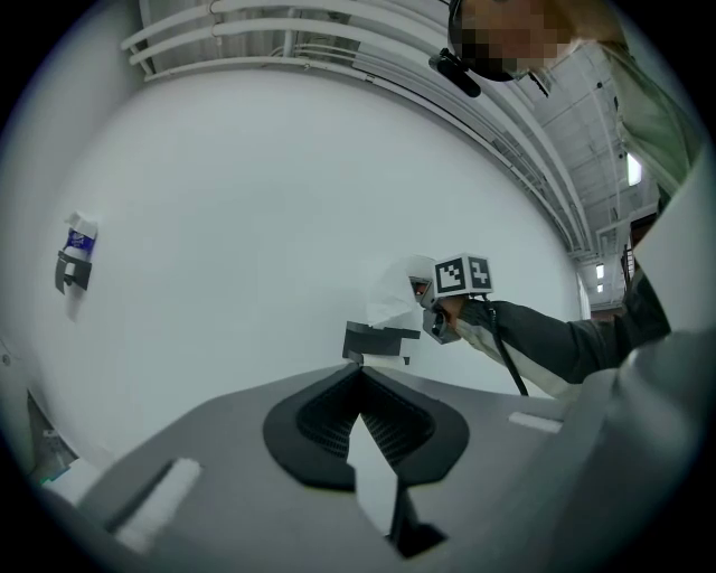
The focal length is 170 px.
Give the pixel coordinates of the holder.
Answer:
[377, 338]

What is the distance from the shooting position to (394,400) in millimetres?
72

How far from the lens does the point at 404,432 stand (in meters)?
0.063
